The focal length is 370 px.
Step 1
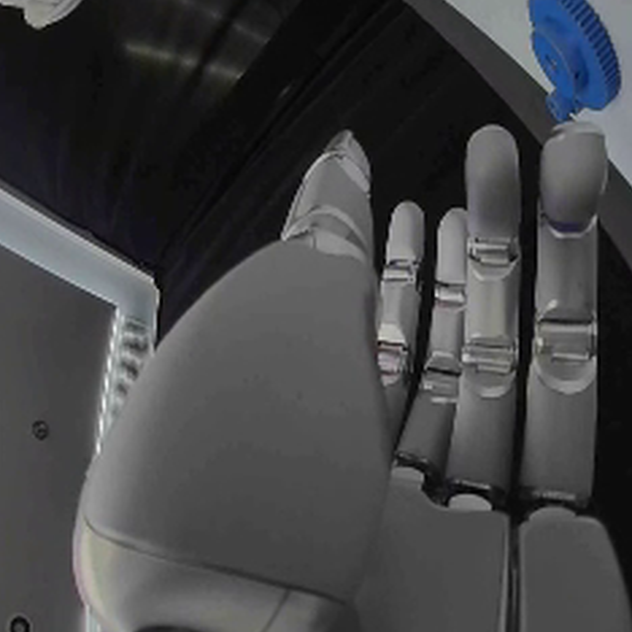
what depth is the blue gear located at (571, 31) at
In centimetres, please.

12.0 cm.

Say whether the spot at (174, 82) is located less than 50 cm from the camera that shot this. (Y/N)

N.

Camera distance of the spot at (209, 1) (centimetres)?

96.3 cm.

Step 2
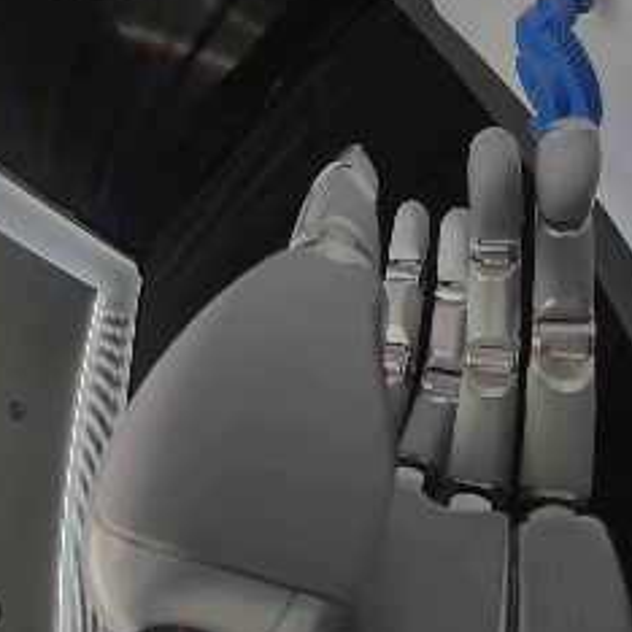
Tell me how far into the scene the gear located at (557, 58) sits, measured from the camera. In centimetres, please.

12.5 cm.

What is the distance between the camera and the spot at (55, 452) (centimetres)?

113.8 cm.

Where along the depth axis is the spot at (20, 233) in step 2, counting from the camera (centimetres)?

109.5 cm.

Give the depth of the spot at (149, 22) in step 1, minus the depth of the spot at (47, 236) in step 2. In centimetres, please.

-23.4 cm.

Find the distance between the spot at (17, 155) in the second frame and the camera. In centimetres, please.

108.2 cm.

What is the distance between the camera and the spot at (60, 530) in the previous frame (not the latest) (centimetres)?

108.2 cm.

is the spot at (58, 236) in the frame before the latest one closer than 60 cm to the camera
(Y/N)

N.

